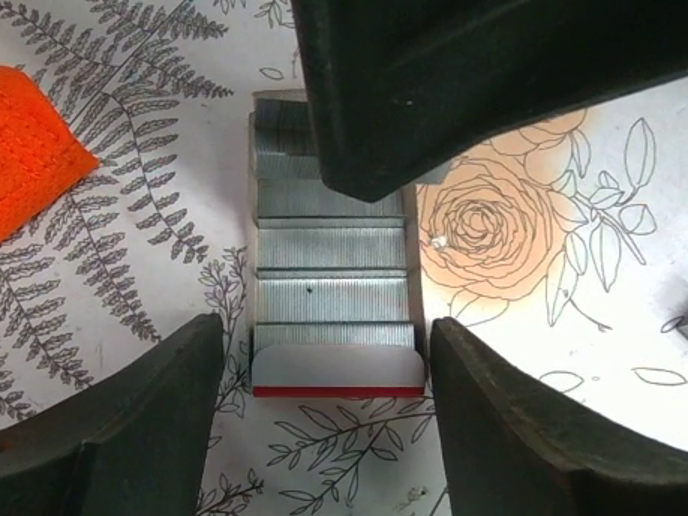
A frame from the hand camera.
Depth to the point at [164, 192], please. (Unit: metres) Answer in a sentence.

The estimated depth of the point at [164, 192] from the camera is 0.161 metres.

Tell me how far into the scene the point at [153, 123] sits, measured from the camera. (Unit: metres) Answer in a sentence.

The z-distance from the camera to the point at [153, 123] is 0.166 metres.

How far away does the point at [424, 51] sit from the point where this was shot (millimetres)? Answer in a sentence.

Looking through the camera, the point at [424, 51] is about 81 millimetres away.

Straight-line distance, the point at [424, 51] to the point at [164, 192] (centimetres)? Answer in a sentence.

As the crow flies, the point at [424, 51] to the point at [164, 192] is 9.8 centimetres.

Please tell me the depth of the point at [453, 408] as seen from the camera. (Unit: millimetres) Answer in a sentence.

The camera sees the point at [453, 408] at a depth of 123 millimetres.

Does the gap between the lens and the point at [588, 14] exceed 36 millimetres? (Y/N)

Y.

